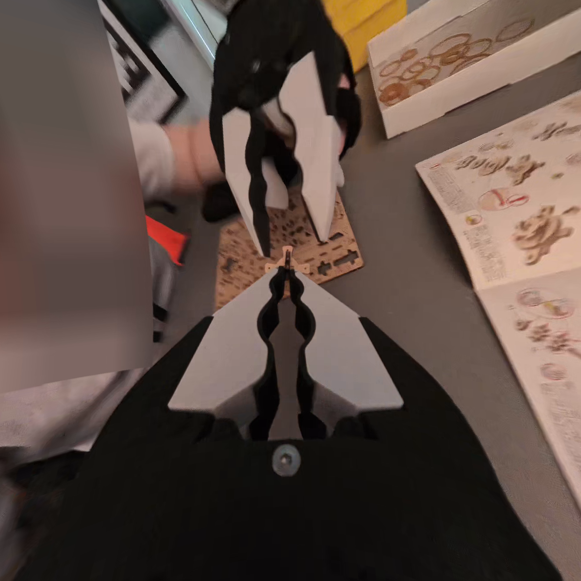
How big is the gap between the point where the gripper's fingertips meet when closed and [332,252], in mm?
105

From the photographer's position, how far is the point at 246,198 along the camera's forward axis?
0.15 meters

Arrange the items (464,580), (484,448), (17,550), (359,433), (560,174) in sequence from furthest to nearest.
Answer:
(17,550) → (560,174) → (484,448) → (359,433) → (464,580)

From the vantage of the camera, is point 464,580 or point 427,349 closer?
point 464,580

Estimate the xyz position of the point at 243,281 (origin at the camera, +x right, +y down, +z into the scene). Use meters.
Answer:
(-0.056, -0.010, 0.294)

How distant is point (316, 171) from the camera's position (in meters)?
0.13

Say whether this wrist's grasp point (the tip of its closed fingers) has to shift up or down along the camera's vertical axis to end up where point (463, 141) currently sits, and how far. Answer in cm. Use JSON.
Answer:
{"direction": "up", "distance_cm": 12.6}

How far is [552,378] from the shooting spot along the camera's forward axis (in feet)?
0.43

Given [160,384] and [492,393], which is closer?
[160,384]

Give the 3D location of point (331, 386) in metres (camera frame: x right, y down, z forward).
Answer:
(0.012, 0.027, 0.069)

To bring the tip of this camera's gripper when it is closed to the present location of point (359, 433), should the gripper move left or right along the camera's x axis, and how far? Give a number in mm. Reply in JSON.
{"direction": "right", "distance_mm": 18}

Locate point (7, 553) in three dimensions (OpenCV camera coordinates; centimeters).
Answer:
(-22.8, 21.2, 19.7)

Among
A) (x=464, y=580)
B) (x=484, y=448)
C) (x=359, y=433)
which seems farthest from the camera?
(x=484, y=448)

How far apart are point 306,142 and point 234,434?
140mm

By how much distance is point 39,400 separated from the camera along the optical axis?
241 mm

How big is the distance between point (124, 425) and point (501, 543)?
8.0cm

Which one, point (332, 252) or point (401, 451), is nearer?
point (401, 451)

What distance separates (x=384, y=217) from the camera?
23.5 centimetres

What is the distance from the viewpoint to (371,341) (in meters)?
0.08

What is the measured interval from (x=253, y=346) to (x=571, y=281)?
0.19 m

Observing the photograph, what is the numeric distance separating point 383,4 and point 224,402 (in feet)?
1.64

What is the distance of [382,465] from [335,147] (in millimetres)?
144

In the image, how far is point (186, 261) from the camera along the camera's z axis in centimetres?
38.9

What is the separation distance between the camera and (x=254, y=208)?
15.4 centimetres

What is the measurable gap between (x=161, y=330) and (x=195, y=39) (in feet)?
8.33

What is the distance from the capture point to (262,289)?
0.366ft

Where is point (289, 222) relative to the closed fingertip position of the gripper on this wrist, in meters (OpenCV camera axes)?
(0.000, -0.071, 0.148)
